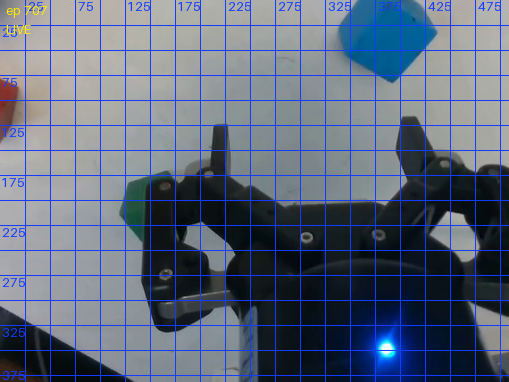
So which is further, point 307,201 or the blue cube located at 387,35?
Point 307,201
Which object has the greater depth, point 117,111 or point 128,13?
Point 117,111
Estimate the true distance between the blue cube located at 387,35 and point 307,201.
Around 22.5 centimetres
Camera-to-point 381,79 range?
Around 43.9 centimetres
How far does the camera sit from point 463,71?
Around 43.4 centimetres
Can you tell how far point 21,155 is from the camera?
Around 50.2 centimetres
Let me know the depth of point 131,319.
Around 70.9 centimetres
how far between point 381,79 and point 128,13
Around 22.6 centimetres
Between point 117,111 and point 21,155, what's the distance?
Around 12.2 centimetres
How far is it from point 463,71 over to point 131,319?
Around 54.2 centimetres
